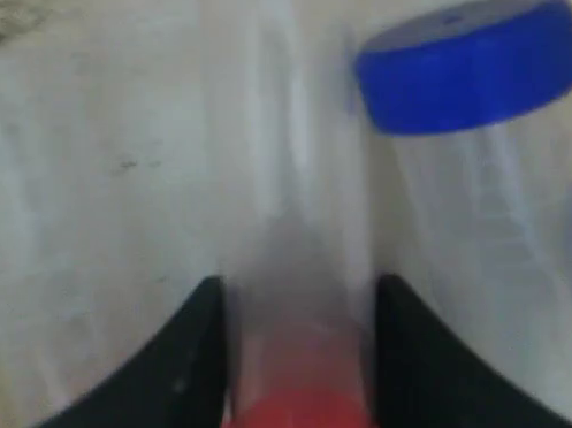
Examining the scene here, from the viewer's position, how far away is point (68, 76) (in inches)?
4.89

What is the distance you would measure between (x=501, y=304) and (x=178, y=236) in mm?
73

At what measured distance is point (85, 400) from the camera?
0.250 feet

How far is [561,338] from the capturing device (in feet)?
0.414

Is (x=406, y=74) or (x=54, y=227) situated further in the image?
(x=54, y=227)

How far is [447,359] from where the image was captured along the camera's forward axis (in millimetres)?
87

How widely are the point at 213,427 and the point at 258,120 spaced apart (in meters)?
0.059

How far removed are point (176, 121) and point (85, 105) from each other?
20 millimetres

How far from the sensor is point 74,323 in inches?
5.39

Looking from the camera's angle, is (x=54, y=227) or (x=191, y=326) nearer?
(x=191, y=326)

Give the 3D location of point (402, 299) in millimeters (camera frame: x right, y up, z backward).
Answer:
(22, -16, -107)

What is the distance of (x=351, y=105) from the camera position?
117mm

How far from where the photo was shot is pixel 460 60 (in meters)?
0.089

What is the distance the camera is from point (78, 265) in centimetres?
13.4

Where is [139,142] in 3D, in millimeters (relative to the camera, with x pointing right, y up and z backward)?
(-32, 16, -127)

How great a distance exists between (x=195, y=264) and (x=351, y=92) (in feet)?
0.169

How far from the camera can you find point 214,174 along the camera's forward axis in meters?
0.125

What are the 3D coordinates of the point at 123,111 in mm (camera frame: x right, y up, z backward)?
(-36, 23, -125)

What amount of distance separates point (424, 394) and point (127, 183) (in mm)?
78

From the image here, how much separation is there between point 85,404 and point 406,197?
76 mm
